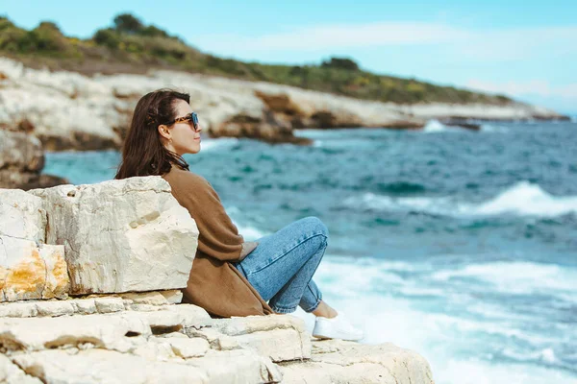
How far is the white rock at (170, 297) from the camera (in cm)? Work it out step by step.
Edge pixels: (161, 293), (182, 293)
Physical size ≈ 11.6 cm
Apparent size = 182 − 161 = 21 px
Focal length ≈ 720 px
Distance = focal length × physical size ÷ apparent size = 720 × 11.6 ÷ 21 = 397.7 cm
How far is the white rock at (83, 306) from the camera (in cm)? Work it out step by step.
Edge pixels: (74, 306), (96, 306)
Physical size ≈ 10.6 cm
Apparent size = 96 − 74 = 22 px
Distance = focal length × physical size ÷ apparent size = 720 × 10.6 ÷ 22 = 346.9 cm
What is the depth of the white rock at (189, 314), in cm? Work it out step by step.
Edge pixels: (167, 306), (211, 323)
Physical size ≈ 24.4 cm
Apparent size = √((211 − 167)² + (323 − 306)²) = 47 px
Distance = focal length × physical size ÷ apparent size = 720 × 24.4 ÷ 47 = 373.8 cm
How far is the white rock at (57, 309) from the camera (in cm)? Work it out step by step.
Edge pixels: (36, 309), (74, 307)
Physical size ≈ 18.3 cm
Apparent size = √((74 − 36)² + (309 − 307)²) = 38 px
Distance = focal length × physical size ÷ apparent size = 720 × 18.3 ÷ 38 = 346.7 cm
